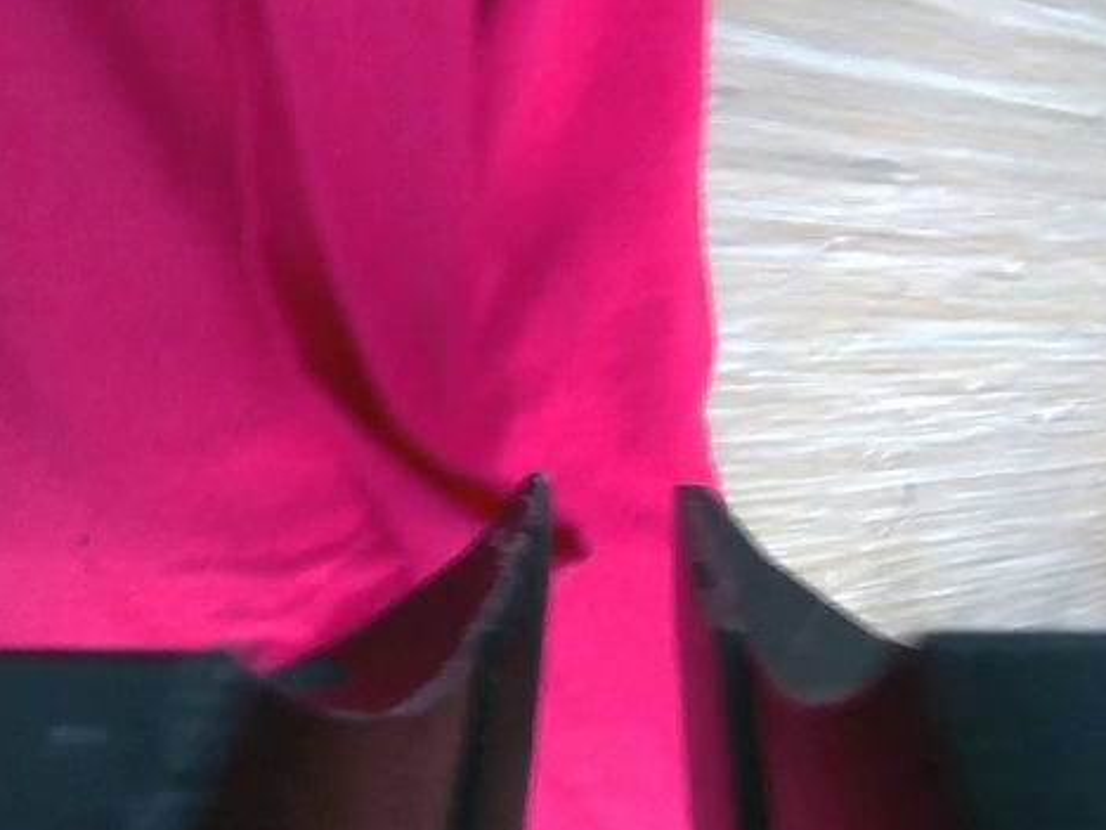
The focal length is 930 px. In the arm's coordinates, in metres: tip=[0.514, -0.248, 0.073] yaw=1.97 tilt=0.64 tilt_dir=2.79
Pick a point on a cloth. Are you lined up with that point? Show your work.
Cloth: at (291, 223)
Going straight down, the gripper lands at: (511, 384)
Gap right in the image ≈ -0.037 m
Gap up in the image ≈ 0.037 m
Image right, in the arm's axes = (cos(yaw), sin(yaw)) = (cos(1.97), sin(1.97)) = (-0.389, 0.921)
Image up, in the arm's axes = (-sin(yaw), cos(yaw)) = (-0.921, -0.389)
Move = gap right · image right + gap up · image up = -0.037 · (-0.389, 0.921) + 0.037 · (-0.921, -0.389) = (-0.020, -0.048) m
Goal = tip + move = (0.514, -0.248) + (-0.020, -0.048) = (0.494, -0.296) m
Distance to move = √((-0.020)² + (-0.048)²) = 0.052 m
Lined up (within 0.02 m)? 0.052 ≥ 0.02, so no
